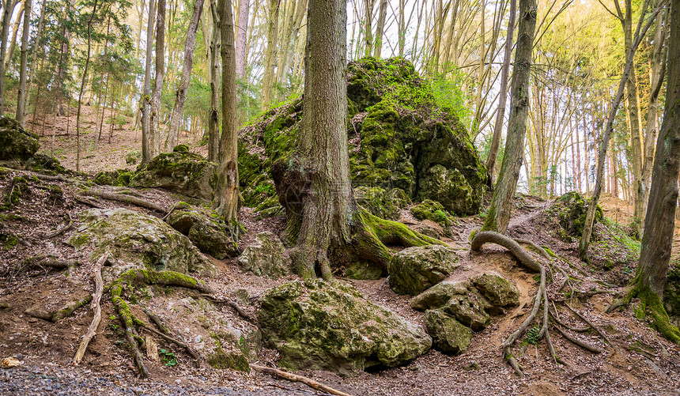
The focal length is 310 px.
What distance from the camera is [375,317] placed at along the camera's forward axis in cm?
440

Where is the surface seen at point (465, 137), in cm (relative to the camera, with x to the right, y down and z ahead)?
(431, -210, 1077)

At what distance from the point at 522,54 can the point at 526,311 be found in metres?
4.98

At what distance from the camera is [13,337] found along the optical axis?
2367 mm

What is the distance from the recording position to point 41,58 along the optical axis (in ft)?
52.8

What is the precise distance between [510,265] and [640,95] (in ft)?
55.8

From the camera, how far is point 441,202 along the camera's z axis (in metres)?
9.97

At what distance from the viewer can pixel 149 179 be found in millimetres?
7121

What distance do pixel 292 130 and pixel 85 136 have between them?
20.2 metres

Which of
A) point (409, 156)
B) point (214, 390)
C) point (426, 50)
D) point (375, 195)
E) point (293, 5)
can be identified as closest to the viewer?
point (214, 390)

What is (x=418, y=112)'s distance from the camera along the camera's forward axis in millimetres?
10273

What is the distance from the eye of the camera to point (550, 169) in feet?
53.6

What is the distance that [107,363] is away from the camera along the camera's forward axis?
242 cm

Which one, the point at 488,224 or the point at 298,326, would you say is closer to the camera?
the point at 298,326

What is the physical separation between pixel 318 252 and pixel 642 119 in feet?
59.0

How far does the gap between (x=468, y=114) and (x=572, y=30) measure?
12.1m

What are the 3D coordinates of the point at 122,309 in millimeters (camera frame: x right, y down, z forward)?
(-2002, 1028, 2887)

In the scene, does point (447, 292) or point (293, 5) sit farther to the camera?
point (293, 5)

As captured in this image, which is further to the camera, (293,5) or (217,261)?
(293,5)

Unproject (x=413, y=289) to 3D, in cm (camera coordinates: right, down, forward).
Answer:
(132, 163, 557)

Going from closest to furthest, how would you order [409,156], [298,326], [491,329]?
1. [298,326]
2. [491,329]
3. [409,156]

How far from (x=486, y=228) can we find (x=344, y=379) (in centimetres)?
416

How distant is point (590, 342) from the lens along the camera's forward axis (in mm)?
4254
